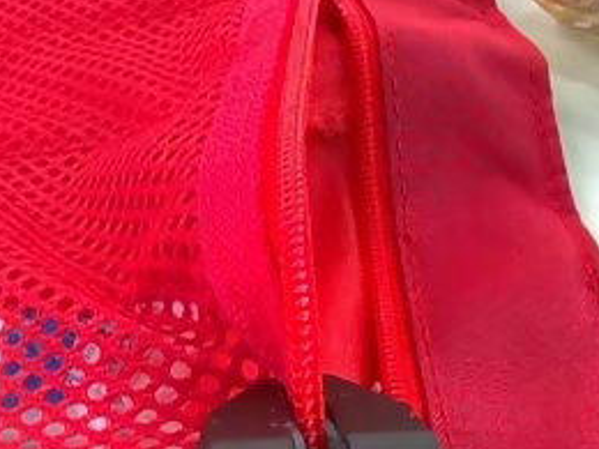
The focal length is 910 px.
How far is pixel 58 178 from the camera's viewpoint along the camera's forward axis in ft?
0.512

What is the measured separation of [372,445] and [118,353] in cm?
5.4

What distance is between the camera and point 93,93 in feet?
0.577

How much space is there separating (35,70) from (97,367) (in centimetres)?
8.8

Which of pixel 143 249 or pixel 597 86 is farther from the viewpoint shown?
pixel 597 86

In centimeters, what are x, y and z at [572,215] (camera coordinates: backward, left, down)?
(-16.5, -4.8, -0.1)

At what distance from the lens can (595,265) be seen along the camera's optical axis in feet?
0.504

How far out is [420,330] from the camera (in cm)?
13.2

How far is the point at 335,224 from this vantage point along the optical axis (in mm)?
143

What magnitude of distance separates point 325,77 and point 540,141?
0.043 metres

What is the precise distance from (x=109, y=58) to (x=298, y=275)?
0.318 ft

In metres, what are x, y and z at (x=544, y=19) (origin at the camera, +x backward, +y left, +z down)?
(-0.213, -0.054, -0.045)

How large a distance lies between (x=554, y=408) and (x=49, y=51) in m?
0.125

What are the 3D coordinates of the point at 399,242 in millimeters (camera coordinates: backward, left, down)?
(-143, -15, 3)

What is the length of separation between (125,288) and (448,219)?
54 millimetres

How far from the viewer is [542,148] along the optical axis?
17.4cm

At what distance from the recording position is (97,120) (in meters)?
0.169

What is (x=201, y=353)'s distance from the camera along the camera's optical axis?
11.7cm

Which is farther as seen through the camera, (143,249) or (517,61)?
(517,61)

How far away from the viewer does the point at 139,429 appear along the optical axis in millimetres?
110
